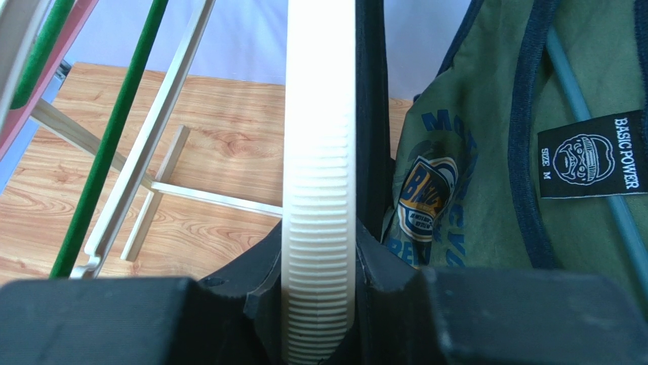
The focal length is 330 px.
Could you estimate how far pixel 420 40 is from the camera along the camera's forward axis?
0.519m

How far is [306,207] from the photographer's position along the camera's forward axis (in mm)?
82

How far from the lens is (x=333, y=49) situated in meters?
0.083

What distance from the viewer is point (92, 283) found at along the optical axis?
34 millimetres

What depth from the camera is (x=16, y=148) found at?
26.28 inches

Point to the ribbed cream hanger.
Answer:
[319,152]

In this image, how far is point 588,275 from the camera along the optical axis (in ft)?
0.112

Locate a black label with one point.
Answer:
(590, 156)

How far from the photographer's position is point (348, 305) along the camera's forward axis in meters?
0.082

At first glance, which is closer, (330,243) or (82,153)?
(330,243)

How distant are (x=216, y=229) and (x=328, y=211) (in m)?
0.544

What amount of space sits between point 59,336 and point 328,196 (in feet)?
0.194

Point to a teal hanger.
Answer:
(566, 76)

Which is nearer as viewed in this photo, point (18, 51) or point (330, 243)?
point (330, 243)

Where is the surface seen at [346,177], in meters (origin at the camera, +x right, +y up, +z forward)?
(0.007, 0.001, 0.083)

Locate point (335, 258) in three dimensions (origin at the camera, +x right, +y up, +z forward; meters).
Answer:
(0.004, -0.019, 0.082)

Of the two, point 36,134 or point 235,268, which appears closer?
point 235,268

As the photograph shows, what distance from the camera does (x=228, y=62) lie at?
0.655 m

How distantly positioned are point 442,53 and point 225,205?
1.513ft

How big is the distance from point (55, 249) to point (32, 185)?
0.506 ft
